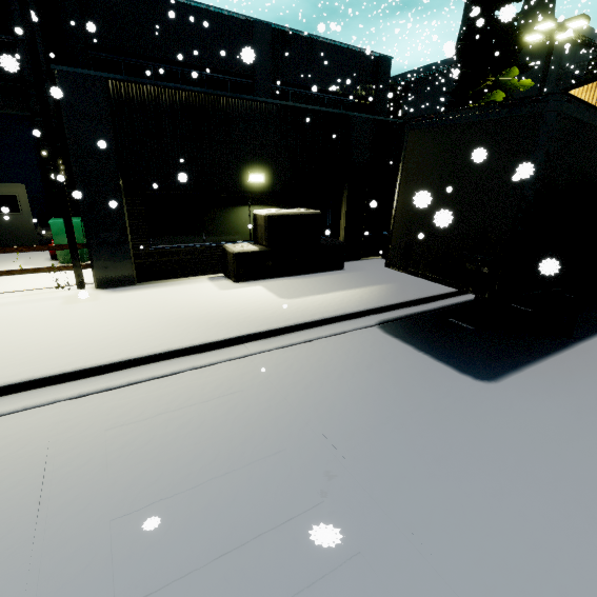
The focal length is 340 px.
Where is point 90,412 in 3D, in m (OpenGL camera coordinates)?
(-2.88, -1.57, -4.69)

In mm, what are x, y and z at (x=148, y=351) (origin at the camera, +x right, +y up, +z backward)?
(-2539, -900, -5762)

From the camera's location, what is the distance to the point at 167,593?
2.64m

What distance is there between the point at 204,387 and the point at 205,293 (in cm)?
403

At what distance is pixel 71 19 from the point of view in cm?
1304

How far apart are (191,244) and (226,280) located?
1509 mm

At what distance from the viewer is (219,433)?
171 inches

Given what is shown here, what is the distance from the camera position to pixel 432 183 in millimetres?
6015

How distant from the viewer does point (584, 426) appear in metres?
4.57

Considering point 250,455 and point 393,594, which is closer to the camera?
point 393,594

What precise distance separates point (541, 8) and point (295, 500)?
50913 millimetres

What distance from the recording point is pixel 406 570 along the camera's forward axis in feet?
9.22

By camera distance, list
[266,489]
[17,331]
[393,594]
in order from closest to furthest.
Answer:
[393,594], [266,489], [17,331]

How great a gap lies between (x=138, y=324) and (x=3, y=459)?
129 inches

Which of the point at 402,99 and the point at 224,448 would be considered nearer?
the point at 224,448

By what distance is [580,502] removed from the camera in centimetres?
344

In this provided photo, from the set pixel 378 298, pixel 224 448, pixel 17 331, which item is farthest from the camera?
pixel 378 298

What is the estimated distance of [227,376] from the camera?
18.4 feet

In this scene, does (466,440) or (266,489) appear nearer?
(266,489)

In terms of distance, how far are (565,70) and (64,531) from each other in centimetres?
4355

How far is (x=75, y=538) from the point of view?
3.03m

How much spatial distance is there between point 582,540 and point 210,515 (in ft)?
11.5

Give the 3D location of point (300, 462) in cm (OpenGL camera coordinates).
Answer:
(3, -191, -389)
